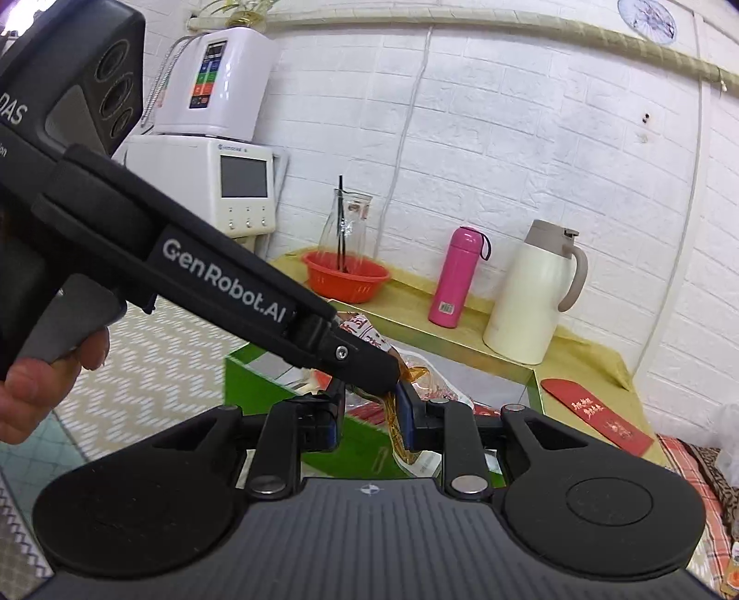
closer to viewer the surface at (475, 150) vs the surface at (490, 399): The surface at (490, 399).
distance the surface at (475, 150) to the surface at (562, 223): 24 centimeters.
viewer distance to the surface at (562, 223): 61 centimeters.
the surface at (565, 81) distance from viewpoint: 54 centimeters.
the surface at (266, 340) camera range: 8 centimeters.
